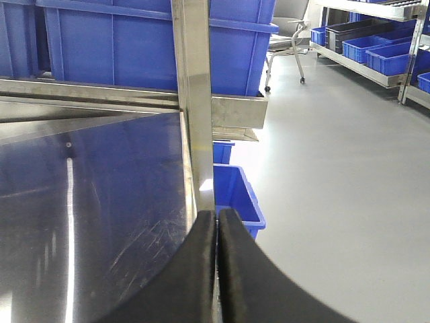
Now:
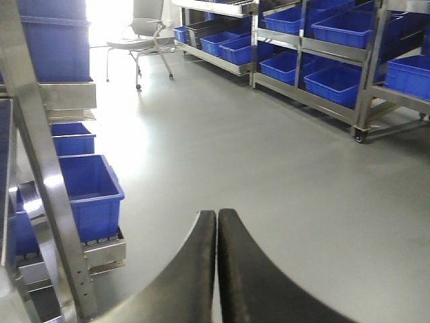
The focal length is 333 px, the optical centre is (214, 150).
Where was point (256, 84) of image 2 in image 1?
[406, 99]
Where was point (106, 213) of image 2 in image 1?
hidden
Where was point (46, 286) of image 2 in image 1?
hidden
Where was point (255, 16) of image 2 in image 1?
[420, 20]
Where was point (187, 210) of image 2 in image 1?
[318, 243]
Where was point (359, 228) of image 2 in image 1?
out of view
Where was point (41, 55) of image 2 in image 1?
[216, 63]
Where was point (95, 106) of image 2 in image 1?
[261, 127]
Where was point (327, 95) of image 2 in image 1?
out of view
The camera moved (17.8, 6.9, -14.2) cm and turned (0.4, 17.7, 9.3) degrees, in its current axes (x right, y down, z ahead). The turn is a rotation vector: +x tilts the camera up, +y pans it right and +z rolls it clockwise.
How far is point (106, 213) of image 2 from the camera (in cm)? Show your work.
Match in image 1: hidden, so can't triangulate
Depth ≈ 112.7 cm
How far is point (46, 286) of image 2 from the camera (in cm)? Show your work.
Match in image 1: hidden, so can't triangulate
Depth ≈ 108.7 cm
